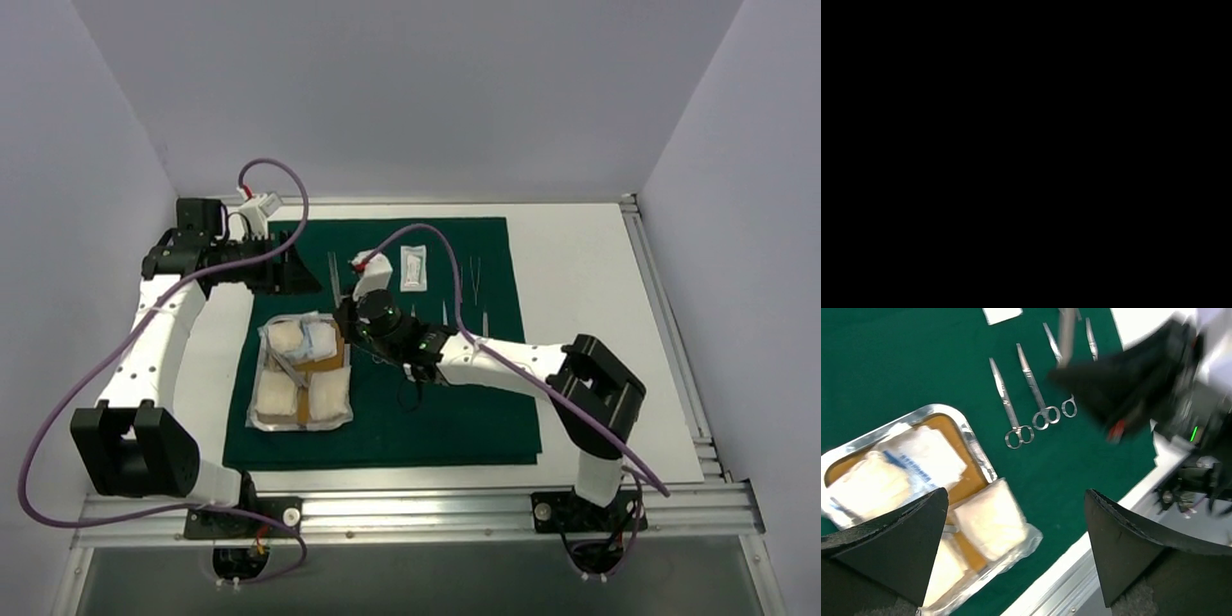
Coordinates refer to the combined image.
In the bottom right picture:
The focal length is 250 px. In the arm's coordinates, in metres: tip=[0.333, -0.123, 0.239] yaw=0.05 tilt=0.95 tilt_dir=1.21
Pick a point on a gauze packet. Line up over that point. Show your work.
Gauze packet: pixel (991, 516)
Spot straight below the gripper: (946, 472)
Gap right in the image ≈ 0.059 m
Gap up in the image ≈ -0.063 m
Image right, in the arm's axes = (cos(yaw), sin(yaw)) = (cos(0.05), sin(0.05)) = (0.999, 0.050)
Image up, in the arm's axes = (-sin(yaw), cos(yaw)) = (-0.050, 0.999)
Move = gap right × image right + gap up × image up = 0.059 × (0.999, 0.050) + (-0.063) × (-0.050, 0.999) = (0.062, -0.060) m
New position = tip + move = (0.333, -0.123) + (0.062, -0.060) = (0.395, -0.183) m
Length of the move = √(0.062² + (-0.060)²) = 0.086 m
Already lined up (within 0.02 m)? 0.086 ≥ 0.02, so no
